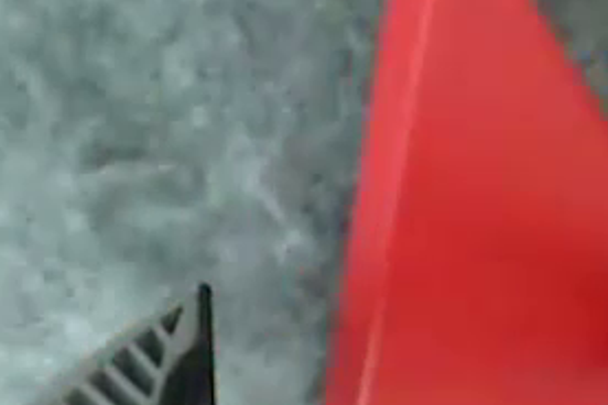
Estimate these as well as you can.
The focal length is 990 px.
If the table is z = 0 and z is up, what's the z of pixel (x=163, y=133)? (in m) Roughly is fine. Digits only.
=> 0.00
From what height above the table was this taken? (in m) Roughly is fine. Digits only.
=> 0.10
